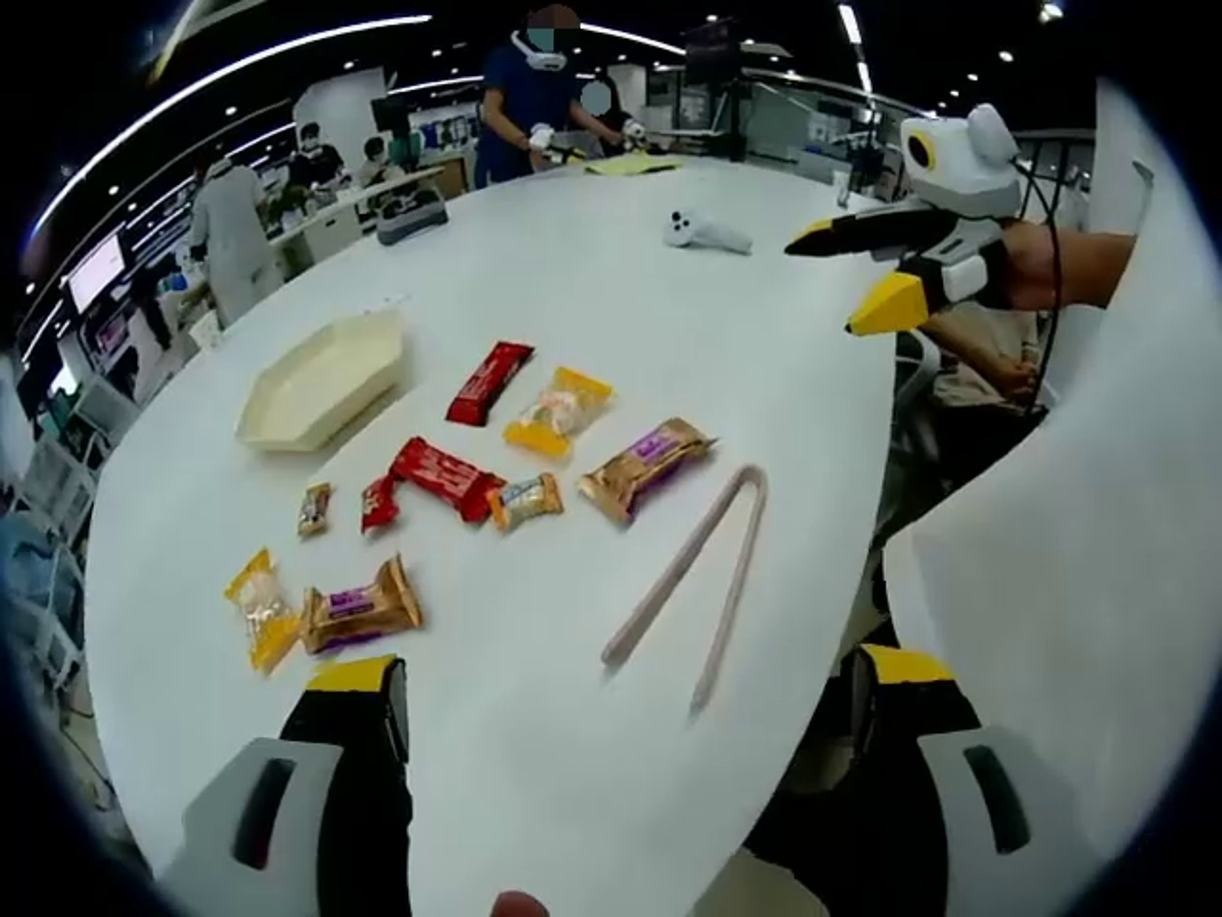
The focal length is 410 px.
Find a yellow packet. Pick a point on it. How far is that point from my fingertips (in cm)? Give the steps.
Where the fingertips would meet: pixel (613, 625), depth ≈ 12.4 cm
Yellow packet: pixel (575, 400), depth ≈ 27.1 cm
Forward = object depth - fingertip depth = 27.1 - 12.4 = 14.7 cm
Right of the fingertips ≈ -2.9 cm
Down from the fingertips ≈ -9.8 cm
Total distance = sqrt(forward^2 + right^2 + down^2) = sqrt(14.7^2 + (-2.9)^2 + (-9.8)^2) = 17.9 cm
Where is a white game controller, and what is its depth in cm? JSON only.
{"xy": [690, 228], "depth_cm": 49.5}
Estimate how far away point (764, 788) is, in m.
0.131
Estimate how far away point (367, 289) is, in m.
0.502
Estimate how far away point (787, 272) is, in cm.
46.8
